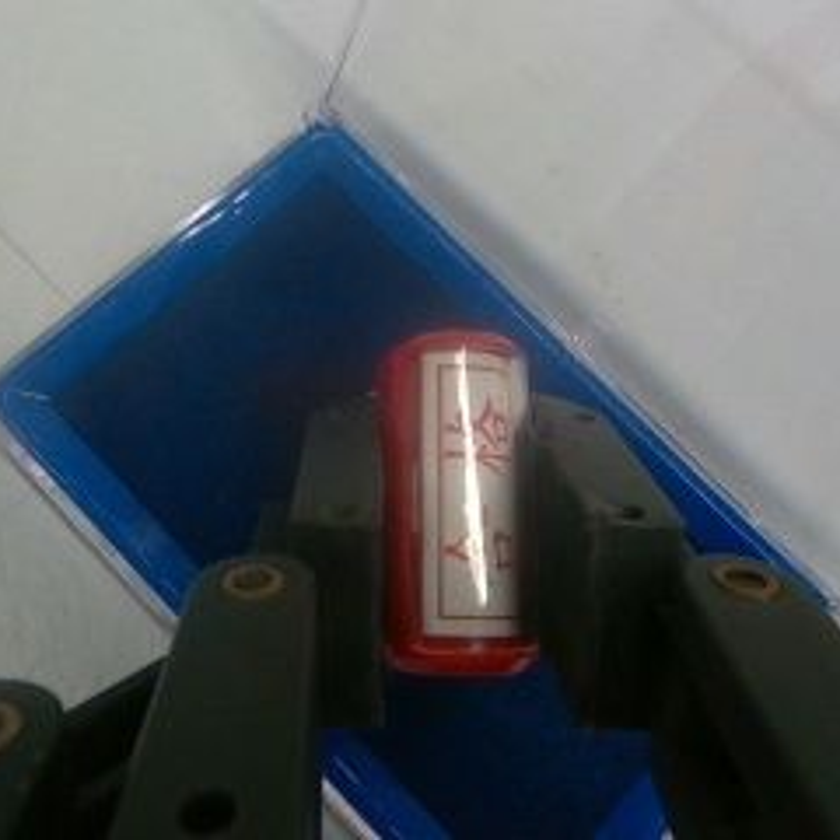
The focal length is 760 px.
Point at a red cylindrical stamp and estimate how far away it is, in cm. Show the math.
Position in the image: (453, 376)
Edge pixels: (451, 330), (460, 673)
Size in pixels = √((460 − 451)² + (673 − 330)²) = 343 px
True size ≈ 4.1 cm
Depth = focal length × true size ÷ size in pixels = 760 × 4.1 ÷ 343 = 9.1 cm
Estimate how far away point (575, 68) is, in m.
0.174
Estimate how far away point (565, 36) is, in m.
0.175
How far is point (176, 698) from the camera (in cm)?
5.6
